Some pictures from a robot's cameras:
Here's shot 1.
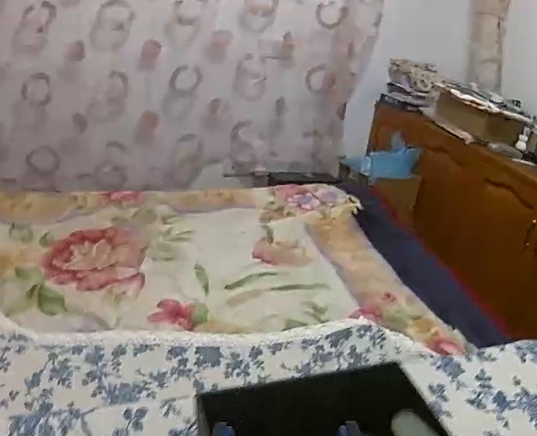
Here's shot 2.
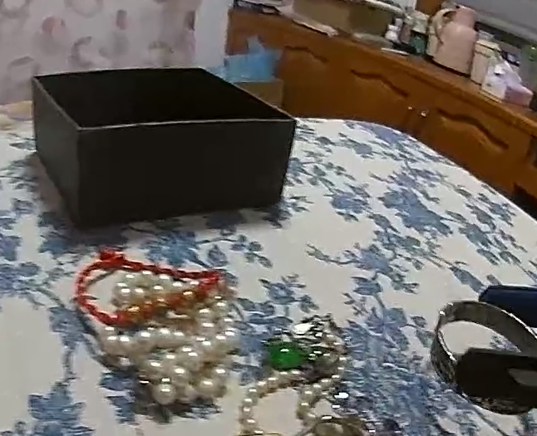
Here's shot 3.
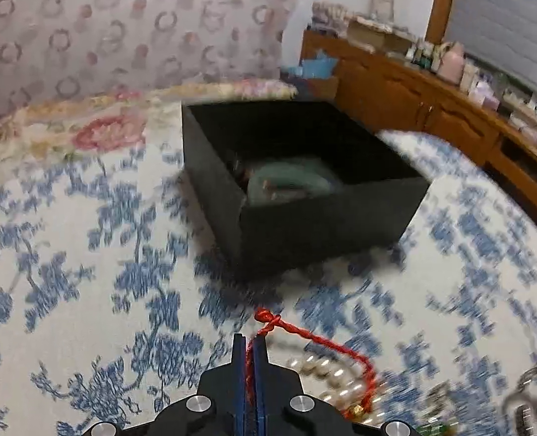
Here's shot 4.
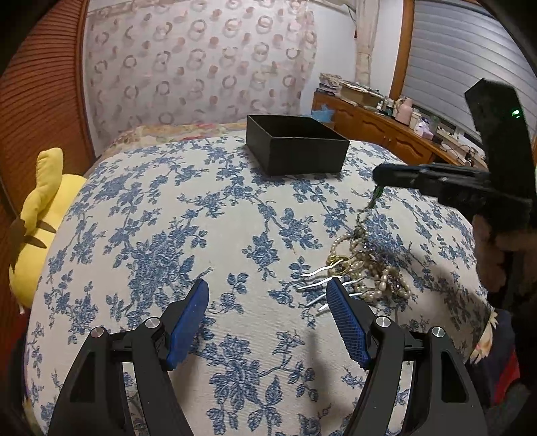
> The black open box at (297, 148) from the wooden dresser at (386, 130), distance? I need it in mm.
about 1496 mm
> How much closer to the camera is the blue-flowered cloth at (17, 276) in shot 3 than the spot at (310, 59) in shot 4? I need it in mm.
1490 mm
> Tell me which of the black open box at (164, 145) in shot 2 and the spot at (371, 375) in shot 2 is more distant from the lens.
the black open box at (164, 145) in shot 2
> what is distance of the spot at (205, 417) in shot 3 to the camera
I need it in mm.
about 66 mm
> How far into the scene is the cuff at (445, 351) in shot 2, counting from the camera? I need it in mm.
about 187 mm
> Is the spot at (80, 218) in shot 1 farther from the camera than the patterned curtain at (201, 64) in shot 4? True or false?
false
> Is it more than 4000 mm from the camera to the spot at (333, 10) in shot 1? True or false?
false
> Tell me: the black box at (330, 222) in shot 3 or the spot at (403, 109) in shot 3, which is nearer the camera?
the black box at (330, 222) in shot 3
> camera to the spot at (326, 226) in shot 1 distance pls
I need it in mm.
about 1217 mm
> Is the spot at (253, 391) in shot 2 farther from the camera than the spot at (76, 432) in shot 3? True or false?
true
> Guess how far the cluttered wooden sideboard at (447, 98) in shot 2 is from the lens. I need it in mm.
about 1504 mm
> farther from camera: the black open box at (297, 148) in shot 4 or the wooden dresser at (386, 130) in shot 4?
the wooden dresser
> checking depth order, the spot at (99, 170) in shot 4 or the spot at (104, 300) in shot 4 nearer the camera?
the spot at (104, 300) in shot 4
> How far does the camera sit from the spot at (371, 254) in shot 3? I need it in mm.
about 199 mm
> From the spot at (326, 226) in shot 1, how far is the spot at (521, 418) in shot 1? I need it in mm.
about 941 mm
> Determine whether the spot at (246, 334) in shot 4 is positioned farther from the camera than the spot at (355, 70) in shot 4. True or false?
false
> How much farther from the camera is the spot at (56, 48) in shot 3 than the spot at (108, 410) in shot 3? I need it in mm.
about 1178 mm
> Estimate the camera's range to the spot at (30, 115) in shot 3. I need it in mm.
about 876 mm
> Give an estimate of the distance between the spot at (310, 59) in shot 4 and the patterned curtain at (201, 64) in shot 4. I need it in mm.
about 1124 mm
